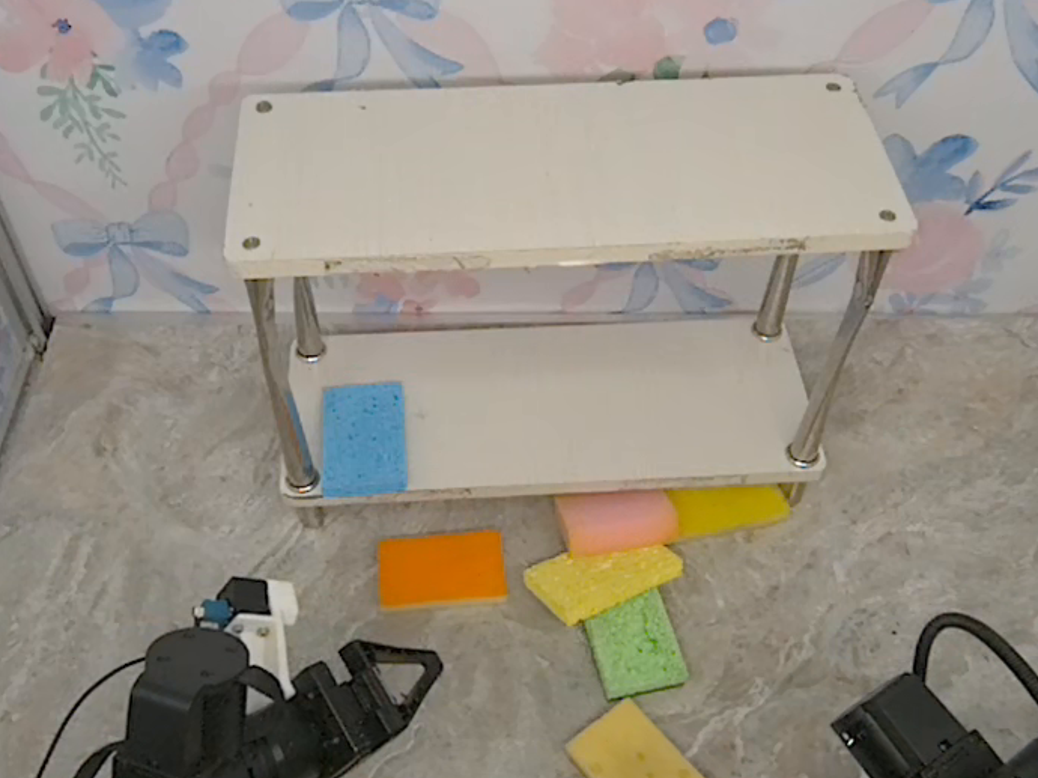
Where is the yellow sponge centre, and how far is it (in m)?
(641, 775), 0.893 m
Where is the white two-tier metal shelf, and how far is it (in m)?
(661, 164), 0.856 m
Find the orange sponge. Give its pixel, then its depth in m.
(424, 569), 1.029 m
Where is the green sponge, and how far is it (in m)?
(635, 646), 0.967 m
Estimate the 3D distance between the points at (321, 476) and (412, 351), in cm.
17.7
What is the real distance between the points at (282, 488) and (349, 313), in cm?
31.2
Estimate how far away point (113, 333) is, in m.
1.227
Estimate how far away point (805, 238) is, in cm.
80.9
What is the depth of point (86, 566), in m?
1.042
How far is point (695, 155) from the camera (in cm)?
86.3
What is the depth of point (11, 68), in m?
1.026
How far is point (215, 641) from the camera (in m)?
0.645
